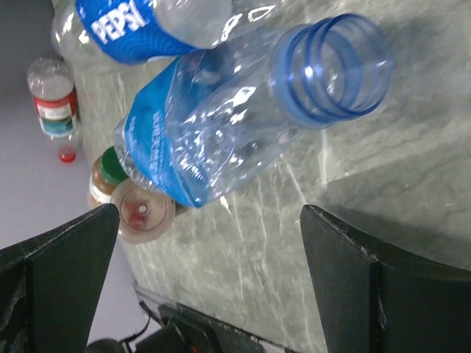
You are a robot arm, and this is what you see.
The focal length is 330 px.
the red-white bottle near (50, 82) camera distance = 0.50 metres
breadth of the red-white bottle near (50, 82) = 0.06 metres
